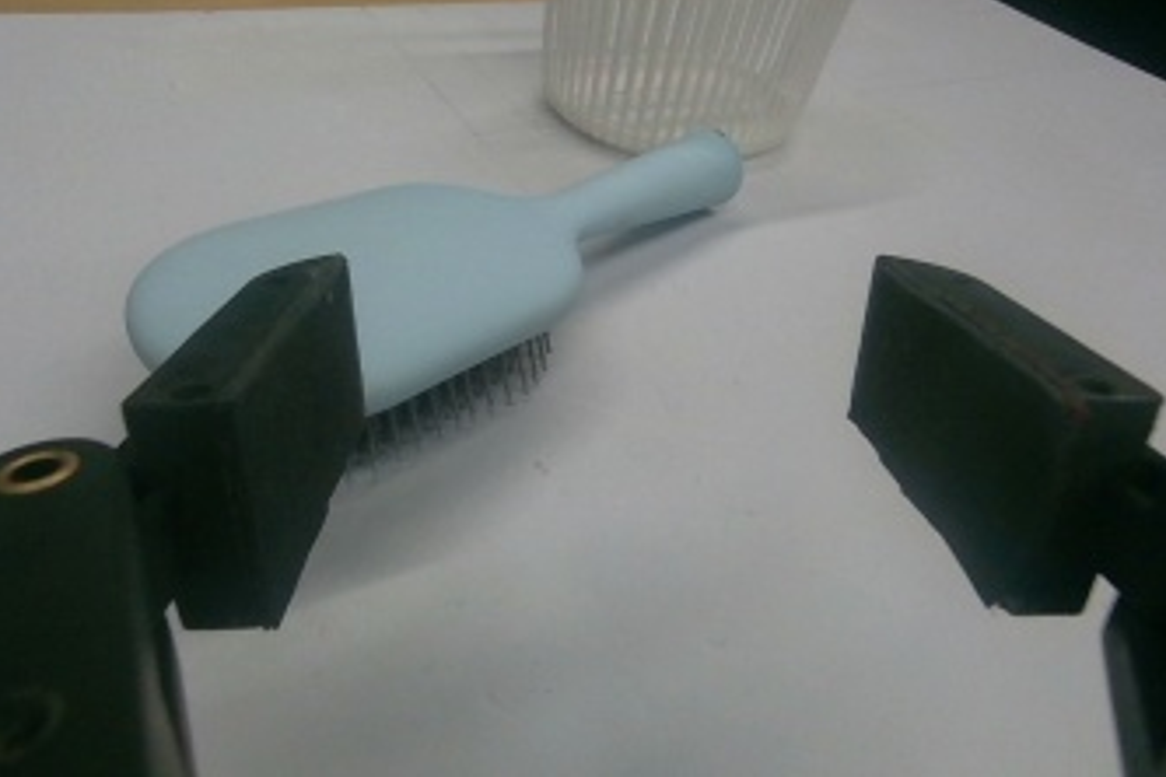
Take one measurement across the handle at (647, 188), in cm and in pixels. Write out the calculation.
True span ~ 2.2 cm
Edges: (636, 160), (659, 219)
Span in pixels = sqrt((659 - 636)**2 + (219 - 160)**2) = 63 px
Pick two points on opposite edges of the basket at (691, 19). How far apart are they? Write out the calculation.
True span ~ 12.2 cm
Edges: (547, 45), (831, 45)
Span in pixels = 831 - 547 = 284 px
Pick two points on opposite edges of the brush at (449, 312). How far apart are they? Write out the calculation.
True span ~ 6.4 cm
Edges: (419, 182), (470, 397)
Span in pixels = sqrt((470 - 419)**2 + (397 - 182)**2) = 221 px
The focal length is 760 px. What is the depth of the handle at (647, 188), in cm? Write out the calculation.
Depth = focal length * true span / span in pixels = 760 * 2.2 / 63 = 26.5 cm
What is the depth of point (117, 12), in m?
0.359
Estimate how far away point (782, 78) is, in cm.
32.5
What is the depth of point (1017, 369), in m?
0.079
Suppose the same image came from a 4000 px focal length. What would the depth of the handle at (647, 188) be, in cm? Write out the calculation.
Depth = focal length * true span / span in pixels = 4000 * 2.2 / 63 = 139.7 cm
